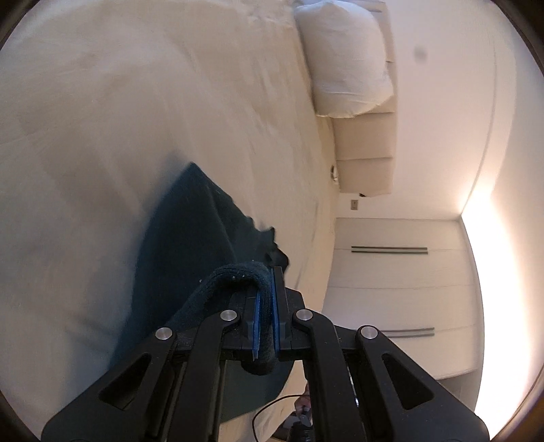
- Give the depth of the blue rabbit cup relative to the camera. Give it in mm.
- I'd need a view that shows the blue rabbit cup, and this one doesn't.
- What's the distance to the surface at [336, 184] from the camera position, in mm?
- 2041 mm
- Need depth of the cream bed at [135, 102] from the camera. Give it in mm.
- 114 mm
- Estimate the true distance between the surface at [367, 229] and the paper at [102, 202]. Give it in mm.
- No paper in view, so I can't say.
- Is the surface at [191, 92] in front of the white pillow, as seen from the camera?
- yep
